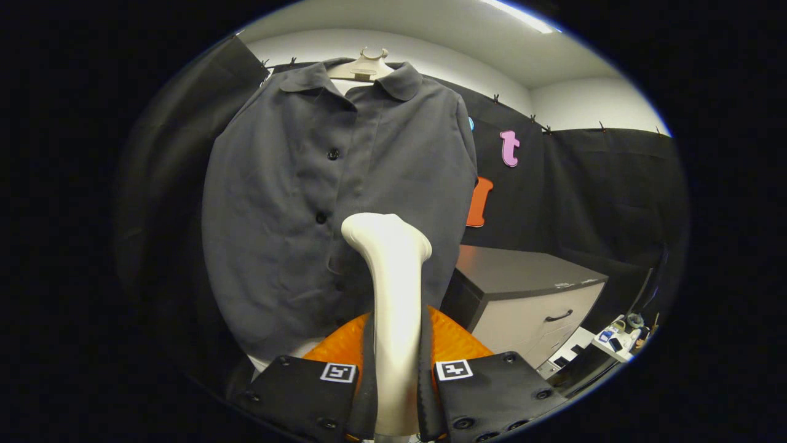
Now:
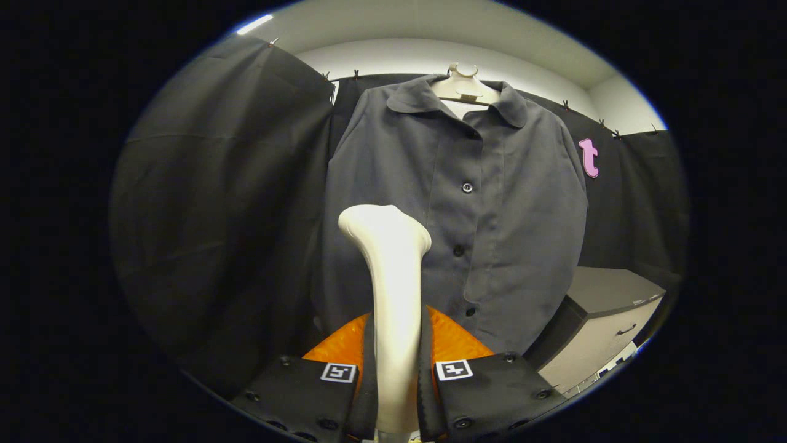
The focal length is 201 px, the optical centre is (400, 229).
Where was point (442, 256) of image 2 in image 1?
[305, 223]
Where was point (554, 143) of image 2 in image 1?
[445, 116]
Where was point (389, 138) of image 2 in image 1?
[272, 115]
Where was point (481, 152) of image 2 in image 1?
[354, 122]
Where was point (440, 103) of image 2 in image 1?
[328, 81]
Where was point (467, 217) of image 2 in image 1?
[329, 183]
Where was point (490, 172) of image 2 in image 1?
[361, 140]
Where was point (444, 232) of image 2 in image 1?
[307, 199]
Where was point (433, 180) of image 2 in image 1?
[301, 149]
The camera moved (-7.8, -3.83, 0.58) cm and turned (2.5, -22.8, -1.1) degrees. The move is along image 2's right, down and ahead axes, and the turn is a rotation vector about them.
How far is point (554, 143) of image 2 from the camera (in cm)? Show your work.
Match in image 1: (445, 116)
Lens distortion: too large to triangulate
Depth ≈ 23.8 cm
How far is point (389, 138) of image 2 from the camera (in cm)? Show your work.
Match in image 1: (272, 115)
Lens distortion: too large to triangulate
Depth ≈ 27.8 cm
